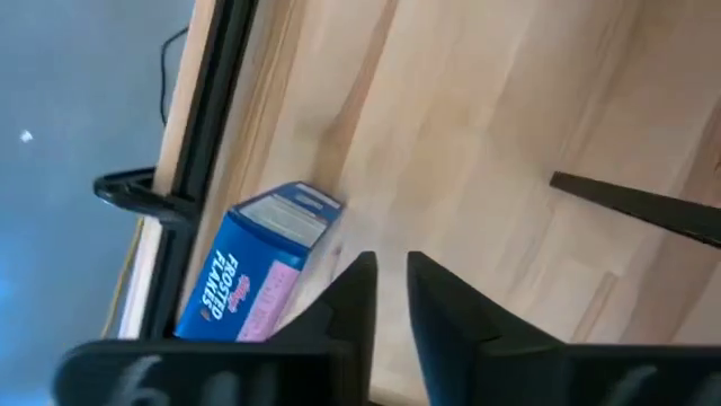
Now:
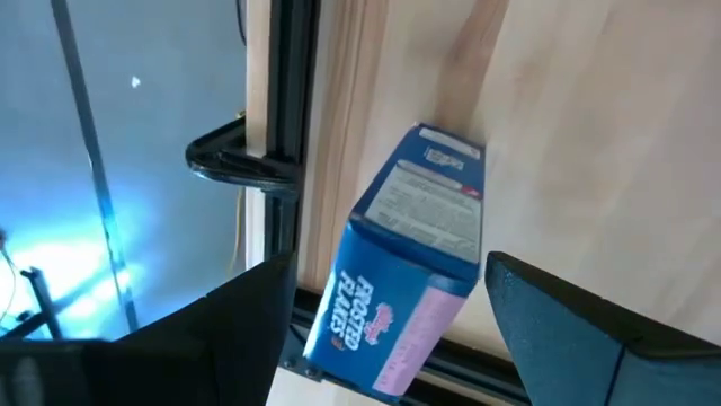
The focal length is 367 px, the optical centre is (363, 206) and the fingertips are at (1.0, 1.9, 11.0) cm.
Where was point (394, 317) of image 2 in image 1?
[250, 287]
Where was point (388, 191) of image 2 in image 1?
[260, 205]
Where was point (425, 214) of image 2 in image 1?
[283, 221]
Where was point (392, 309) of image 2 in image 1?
[249, 280]
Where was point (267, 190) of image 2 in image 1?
[165, 220]
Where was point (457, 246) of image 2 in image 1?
[300, 239]
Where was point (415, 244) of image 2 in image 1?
[270, 232]
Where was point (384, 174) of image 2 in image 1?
[261, 197]
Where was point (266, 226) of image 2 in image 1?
[157, 258]
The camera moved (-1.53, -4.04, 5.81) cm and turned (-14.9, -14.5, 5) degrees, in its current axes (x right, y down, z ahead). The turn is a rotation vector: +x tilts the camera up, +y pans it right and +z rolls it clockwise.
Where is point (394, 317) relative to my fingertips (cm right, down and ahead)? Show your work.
Same point in image 1: (250, 287)
Lens distortion: small
Without the rotation = (250, 287) rotated by (14.9, 14.5, -5) degrees = (351, 194)
Shift in y = 194 - 317 = -123 px
Pixels from centre = 194 - 206 = -12 px
Depth = (focal length * move down - pixels from centre * move ahead) / shift = (367 * (-4.04) - (-12) * 5.81) / (-123) = (-1482.68 - (-69.72)) / (-123) = -1412.96 / (-123) = 11.5 cm
Right of the camera = (x - centre x) * depth / focal length = (394 - 363) * 11.5 / 367 = 1.0 cm
Down from the camera = (y - centre y) * depth / focal length = (317 - 206) * 11.5 / 367 = 3.5 cm
Offset = (right, down, depth) - fingertips = (1.0, 3.5, 11.5) - (1.0, 1.9, 11.0) = (0.0, 1.6, 0.5) cm
Is that point where the fingertips would close? maybe
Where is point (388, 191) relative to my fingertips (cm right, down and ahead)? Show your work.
Same point in image 1: (260, 205)
Lens distortion: small
Without the rotation = (260, 205) rotated by (14.9, 14.5, -5) degrees = (350, 114)
Shift in y = 114 - 191 = -77 px
Pixels from centre = 114 - 206 = -92 px
Depth = (focal length * move down - pixels from centre * move ahead) / shift = (367 * (-4.04) - (-92) * 5.81) / (-77) = (-1482.68 - (-534.52)) / (-77) = -948.16 / (-77) = 12.3 cm
Right of the camera = (x - centre x) * depth / focal length = (388 - 363) * 12.3 / 367 = 0.8 cm
Down from the camera = (y - centre y) * depth / focal length = (191 - 206) * 12.3 / 367 = -0.5 cm
Offset = (right, down, depth) - fingertips = (0.8, -0.5, 12.3) - (1.0, 1.9, 11.0) = (-0.2, -2.4, 1.3) cm
Is that point where the fingertips would close? no
